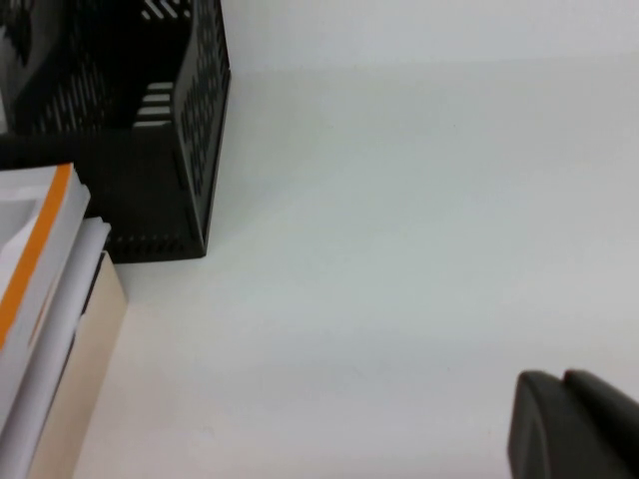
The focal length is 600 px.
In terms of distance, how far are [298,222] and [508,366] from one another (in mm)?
160

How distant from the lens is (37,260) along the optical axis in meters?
0.262

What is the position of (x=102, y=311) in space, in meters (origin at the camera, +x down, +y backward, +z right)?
(0.033, -0.307, -0.106)

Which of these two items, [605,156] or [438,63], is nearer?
[605,156]

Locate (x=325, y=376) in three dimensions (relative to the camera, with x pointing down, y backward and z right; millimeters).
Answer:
(65, -300, 8)

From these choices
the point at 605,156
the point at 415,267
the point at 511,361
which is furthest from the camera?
the point at 605,156

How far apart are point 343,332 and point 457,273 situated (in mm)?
81

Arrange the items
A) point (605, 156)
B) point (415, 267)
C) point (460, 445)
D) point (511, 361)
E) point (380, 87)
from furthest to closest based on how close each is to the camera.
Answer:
point (380, 87), point (605, 156), point (415, 267), point (511, 361), point (460, 445)

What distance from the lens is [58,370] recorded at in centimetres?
26.0

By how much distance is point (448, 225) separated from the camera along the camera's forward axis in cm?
38.6

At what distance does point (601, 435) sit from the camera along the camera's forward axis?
0.090 m

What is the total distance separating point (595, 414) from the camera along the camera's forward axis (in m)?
0.096

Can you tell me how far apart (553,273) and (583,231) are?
4.8cm

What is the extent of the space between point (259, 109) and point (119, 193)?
0.207m

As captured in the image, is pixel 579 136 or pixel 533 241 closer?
pixel 533 241

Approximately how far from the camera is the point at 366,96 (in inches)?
20.43

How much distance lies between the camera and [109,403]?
0.959ft

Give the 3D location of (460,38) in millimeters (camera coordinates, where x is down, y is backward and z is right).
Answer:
(-195, -564, 140)

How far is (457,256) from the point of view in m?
0.363

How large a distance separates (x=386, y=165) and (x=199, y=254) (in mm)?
158

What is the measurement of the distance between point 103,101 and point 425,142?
24.7cm

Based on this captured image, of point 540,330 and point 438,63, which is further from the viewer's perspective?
point 438,63

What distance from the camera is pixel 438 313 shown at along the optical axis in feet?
1.082
